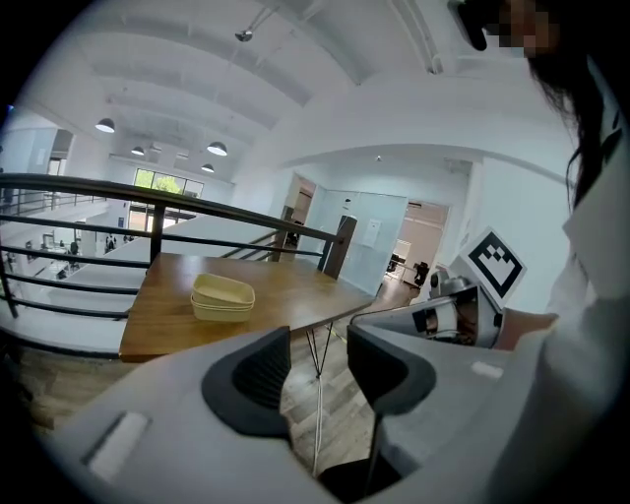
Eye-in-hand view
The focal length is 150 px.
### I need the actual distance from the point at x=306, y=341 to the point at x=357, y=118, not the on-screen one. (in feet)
8.8 ft

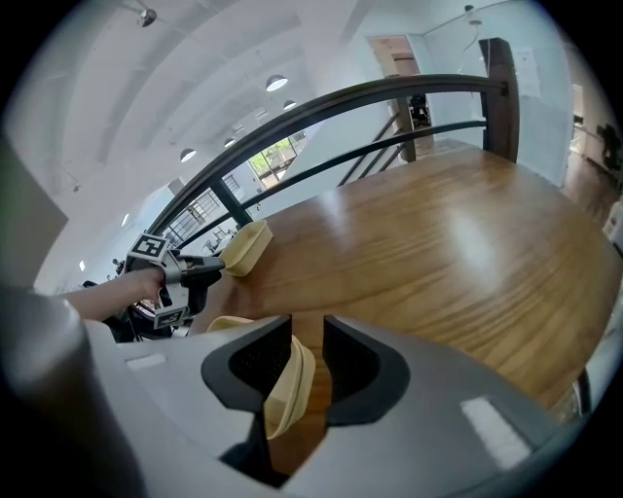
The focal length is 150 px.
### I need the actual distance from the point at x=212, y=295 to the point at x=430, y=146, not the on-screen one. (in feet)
11.7 ft

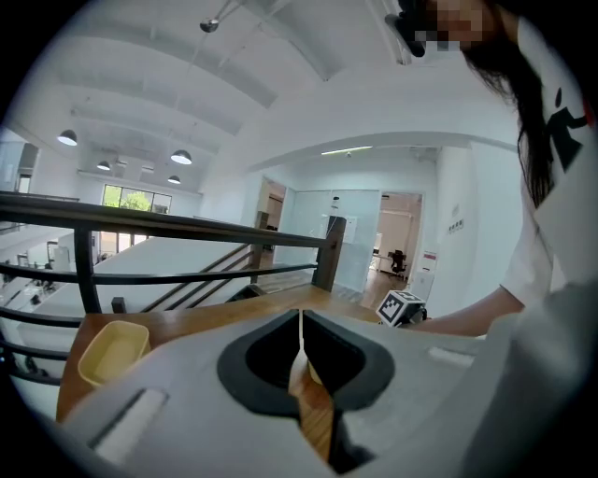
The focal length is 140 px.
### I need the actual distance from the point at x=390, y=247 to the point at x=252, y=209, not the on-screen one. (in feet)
14.9 ft

